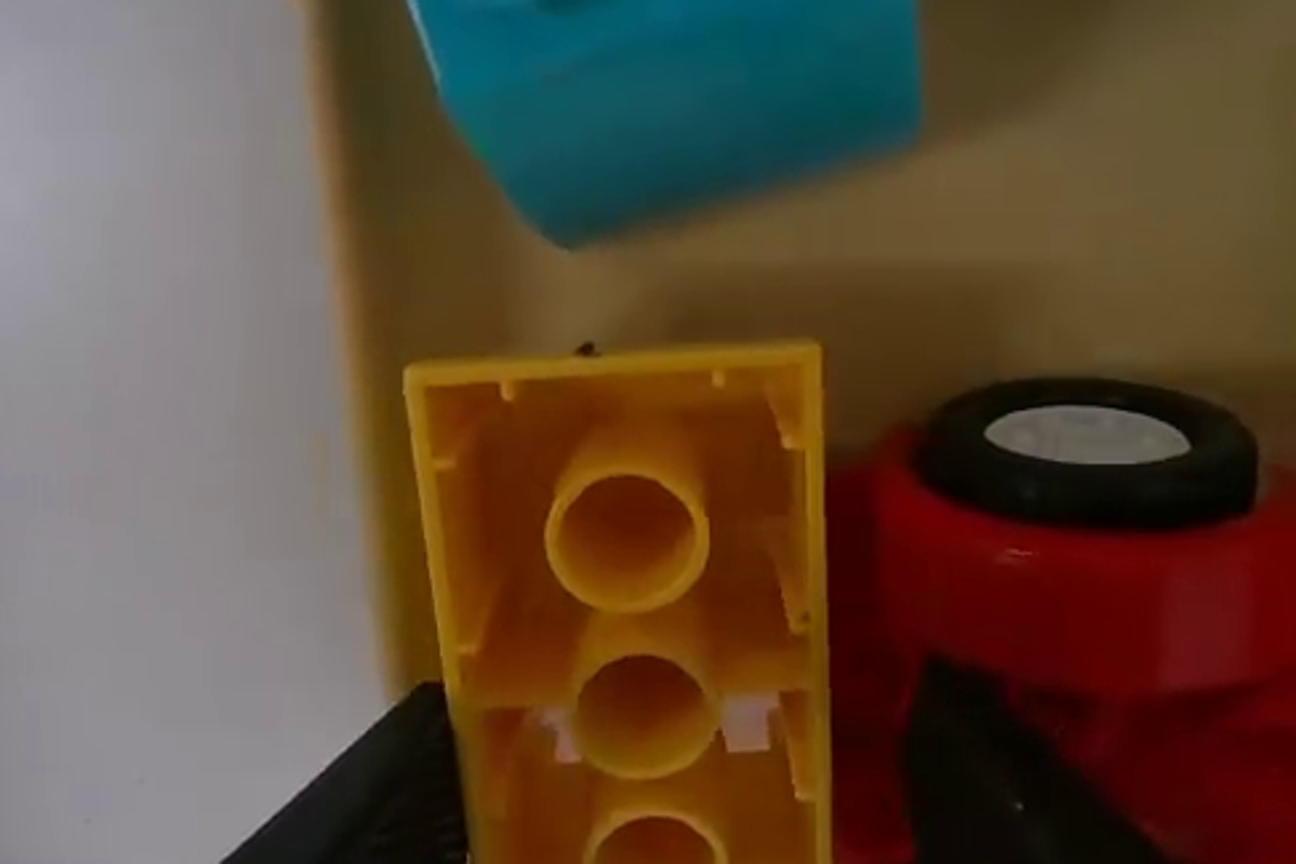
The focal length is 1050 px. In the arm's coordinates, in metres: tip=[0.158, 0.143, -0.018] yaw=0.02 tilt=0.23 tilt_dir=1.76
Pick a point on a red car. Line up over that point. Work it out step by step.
Red car: pixel (1148, 630)
Going straight down, the gripper lands at: (694, 734)
Offset right in the image ~ 0.033 m
Offset up in the image ~ 0.018 m
Image right, in the arm's axes = (cos(yaw), sin(yaw)) = (cos(0.02), sin(0.02)) = (1.000, 0.020)
Image up, in the arm's axes = (-sin(yaw), cos(yaw)) = (-0.020, 1.000)
Move = offset right * image right + offset up * image up = 0.033 * (1.000, 0.020) + 0.018 * (-0.020, 1.000) = (0.033, 0.019) m
Goal = tip + move = (0.158, 0.143) + (0.033, 0.019) = (0.191, 0.162) m
Distance to move = sqrt(0.033**2 + 0.019**2) = 0.038 m
Lined up before the move (within 0.02 m)? 0.038 >= 0.02, so no
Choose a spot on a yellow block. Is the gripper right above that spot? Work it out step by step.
Yellow block: pixel (721, 641)
Going straight down, the gripper lands at: (694, 734)
Offset right in the image ~ 0.002 m
Offset up in the image ~ 0.014 m
Image right, in the arm's axes = (cos(yaw), sin(yaw)) = (cos(0.02), sin(0.02)) = (1.000, 0.020)
Image up, in the arm's axes = (-sin(yaw), cos(yaw)) = (-0.020, 1.000)
Move = offset right * image right + offset up * image up = 0.002 * (1.000, 0.020) + 0.014 * (-0.020, 1.000) = (0.002, 0.014) m
Goal = tip + move = (0.158, 0.143) + (0.002, 0.014) = (0.160, 0.157) m
Distance to move = sqrt(0.002**2 + 0.014**2) = 0.014 m
Lined up (within 0.02 m)? 0.014 < 0.02, so yes
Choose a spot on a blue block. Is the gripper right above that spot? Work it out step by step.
Blue block: pixel (668, 25)
Going straight down, the gripper lands at: (694, 734)
Offset right in the image ~ -0.001 m
Offset up in the image ~ 0.061 m
Image right, in the arm's axes = (cos(yaw), sin(yaw)) = (cos(0.02), sin(0.02)) = (1.000, 0.020)
Image up, in the arm's axes = (-sin(yaw), cos(yaw)) = (-0.020, 1.000)
Move = offset right * image right + offset up * image up = -0.001 * (1.000, 0.020) + 0.061 * (-0.020, 1.000) = (-0.002, 0.061) m
Goal = tip + move = (0.158, 0.143) + (-0.002, 0.061) = (0.156, 0.204) m
Distance to move = sqrt((-0.002)**2 + 0.061**2) = 0.061 m
Lined up (within 0.02 m)? 0.061 >= 0.02, so no
